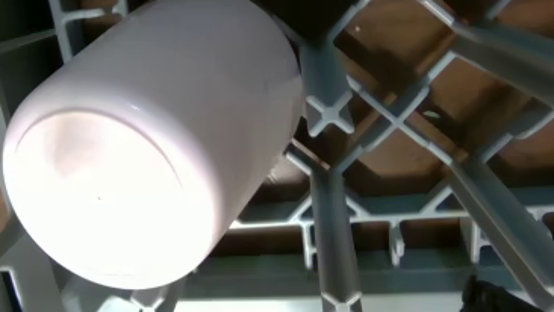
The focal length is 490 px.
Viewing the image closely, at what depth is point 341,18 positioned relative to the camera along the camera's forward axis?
0.596ft

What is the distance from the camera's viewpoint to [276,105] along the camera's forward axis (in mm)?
141

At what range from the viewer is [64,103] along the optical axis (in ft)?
0.328

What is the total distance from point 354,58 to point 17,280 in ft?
0.487

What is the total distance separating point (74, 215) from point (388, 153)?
14.1 cm

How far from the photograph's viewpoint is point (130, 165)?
0.334ft

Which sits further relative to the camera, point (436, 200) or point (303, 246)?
point (303, 246)

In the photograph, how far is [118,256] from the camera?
0.115 m

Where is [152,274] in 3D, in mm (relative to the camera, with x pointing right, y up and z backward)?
(-30, -29, -117)

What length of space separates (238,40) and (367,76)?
81 mm

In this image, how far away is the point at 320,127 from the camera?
11.3cm

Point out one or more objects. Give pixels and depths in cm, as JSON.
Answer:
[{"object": "pinkish-white cup", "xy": [144, 135], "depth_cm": 9.9}]

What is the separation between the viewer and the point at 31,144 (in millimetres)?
105

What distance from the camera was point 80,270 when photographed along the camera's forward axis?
0.389ft

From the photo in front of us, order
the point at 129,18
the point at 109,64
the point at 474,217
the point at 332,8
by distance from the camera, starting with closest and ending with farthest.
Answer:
the point at 109,64, the point at 129,18, the point at 474,217, the point at 332,8

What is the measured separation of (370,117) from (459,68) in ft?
0.127

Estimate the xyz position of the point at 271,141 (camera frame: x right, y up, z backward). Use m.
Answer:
(-0.002, 0.004, -0.138)

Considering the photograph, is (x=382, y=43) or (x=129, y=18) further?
(x=382, y=43)
